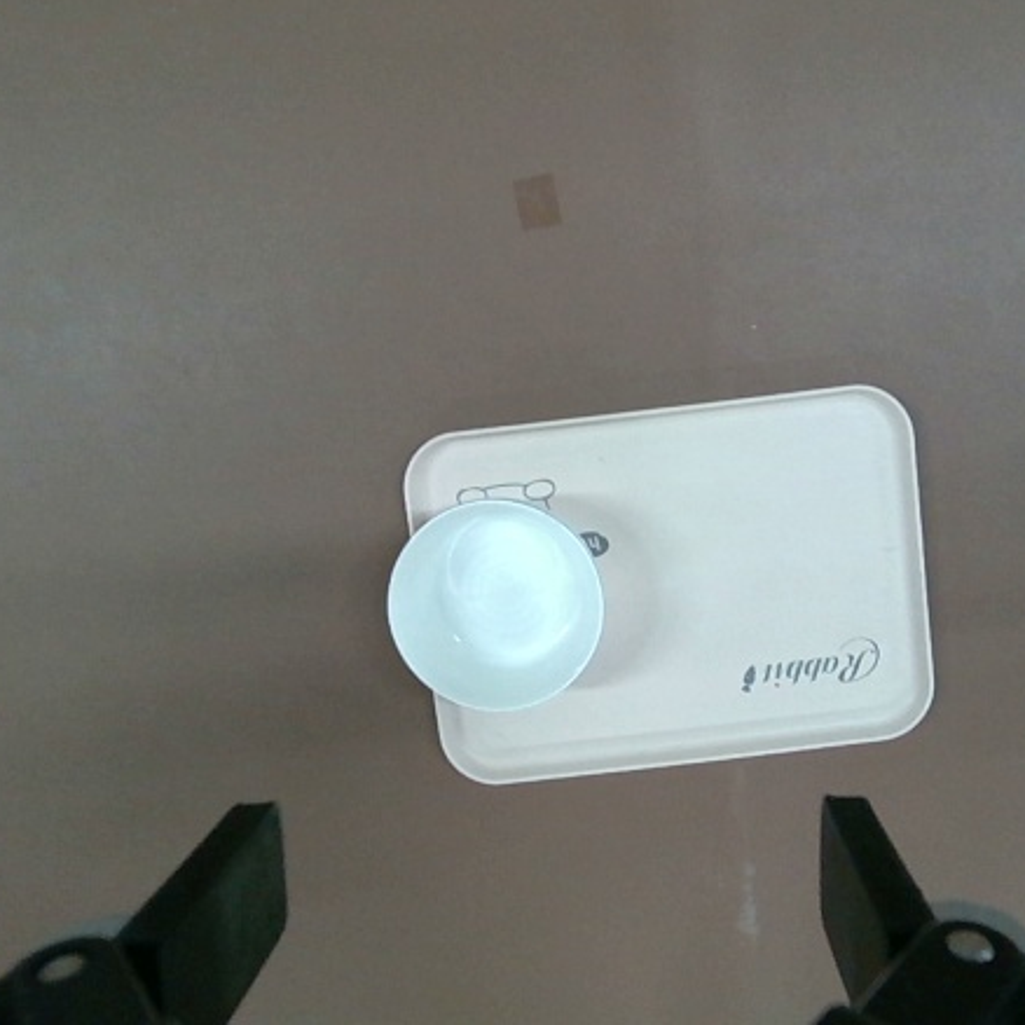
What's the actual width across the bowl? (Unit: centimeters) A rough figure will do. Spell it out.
Twelve centimetres.
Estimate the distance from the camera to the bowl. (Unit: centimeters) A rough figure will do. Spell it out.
Fifty-four centimetres.
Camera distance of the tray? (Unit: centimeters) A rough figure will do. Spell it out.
Fifty-five centimetres.
